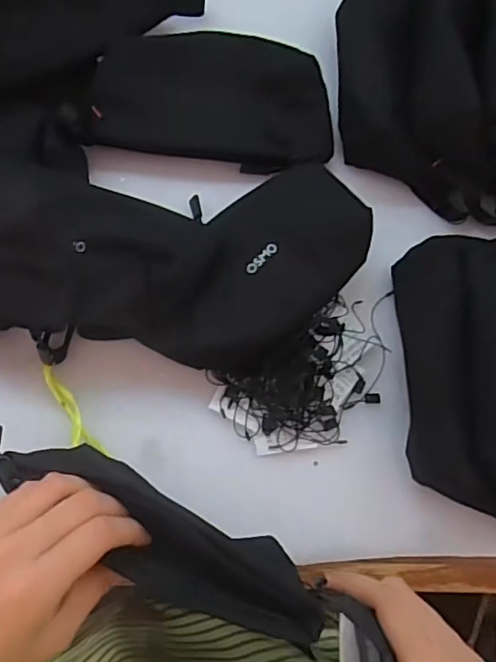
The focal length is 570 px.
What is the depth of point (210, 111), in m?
0.423
